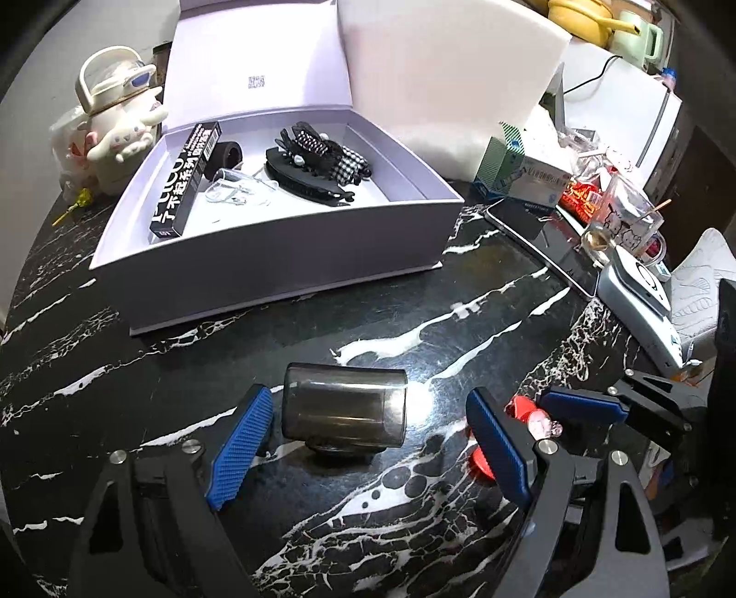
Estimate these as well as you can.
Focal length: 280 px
depth check: the box seen at x=276, y=258 vs the cup seen at x=343, y=412, which is farther
Answer in a sentence.

Checking the box seen at x=276, y=258 against the cup seen at x=343, y=412, the farther from the camera turns out to be the box.

So which is further, the spot at pixel x=456, y=172 or the spot at pixel x=265, y=121? Answer in a sentence.

Of the spot at pixel x=456, y=172 and the spot at pixel x=265, y=121, the one farther from the camera is the spot at pixel x=456, y=172.

From the spot at pixel x=265, y=121, how far is the spot at pixel x=145, y=433? Report lengths in inches. No need to be exact. Answer in a sentence.

The direct distance between the spot at pixel x=265, y=121 and the spot at pixel x=145, y=433 works out to 12 inches.

Tell me the distance from the viewpoint to the spot at pixel x=450, y=373. Report lengths in inches. No need to be exact. Answer in a sentence.

As far as I can tell, the spot at pixel x=450, y=373 is 6 inches from the camera.

Which one's nearer, the spot at pixel x=145, y=433 or the spot at pixel x=600, y=371? Answer in a sentence.

Comparing the spot at pixel x=145, y=433 and the spot at pixel x=600, y=371, the smaller distance from the camera belongs to the spot at pixel x=145, y=433.

How far away from the viewer does the spot at pixel x=243, y=99 sit? Report lengths in inches. No need to be exact. Answer in a sentence.

From the lens, the spot at pixel x=243, y=99 is about 9 inches away.

How much distance separates the camera from the spot at pixel x=421, y=356? Report lengths in inches. No need to be exact. Answer in a sentence.

Along the camera's viewing axis, the spot at pixel x=421, y=356 is 6 inches out.

In the actual world, the spot at pixel x=600, y=371 is how far from the cup seen at x=343, y=412? Report lengths in inches. No need to be exact. Answer in a sentence.

Between the spot at pixel x=600, y=371 and the cup seen at x=343, y=412, the distance is 8 inches.

